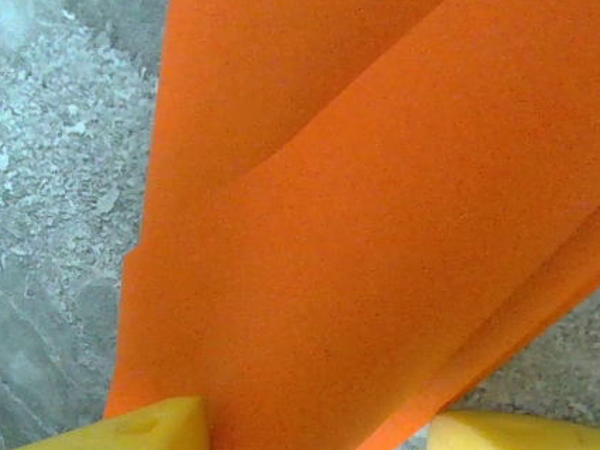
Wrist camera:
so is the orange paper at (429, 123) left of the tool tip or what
No.
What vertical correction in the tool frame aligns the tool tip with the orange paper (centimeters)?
It's 5.2cm up.
